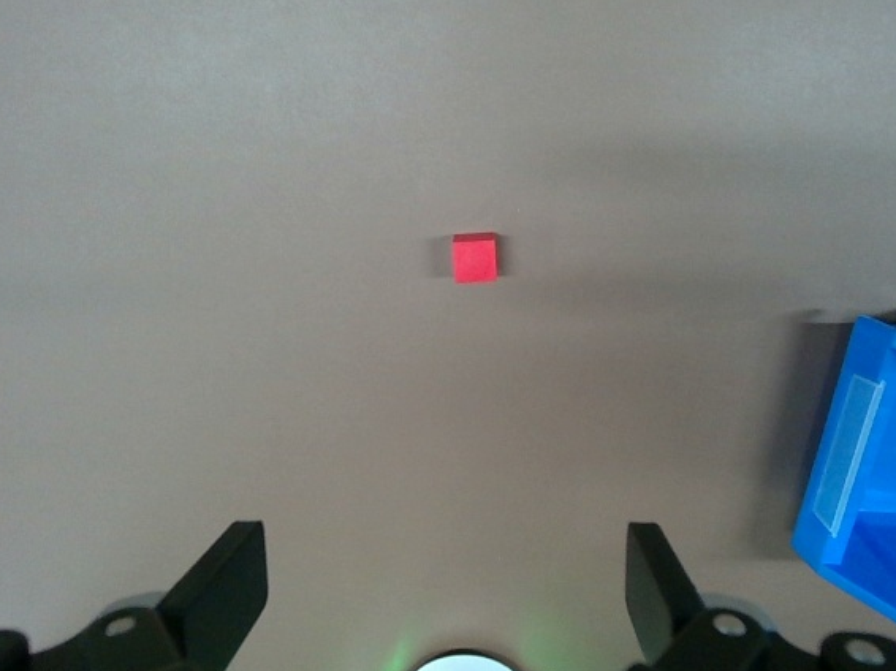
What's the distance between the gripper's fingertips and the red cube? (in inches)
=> 14 inches
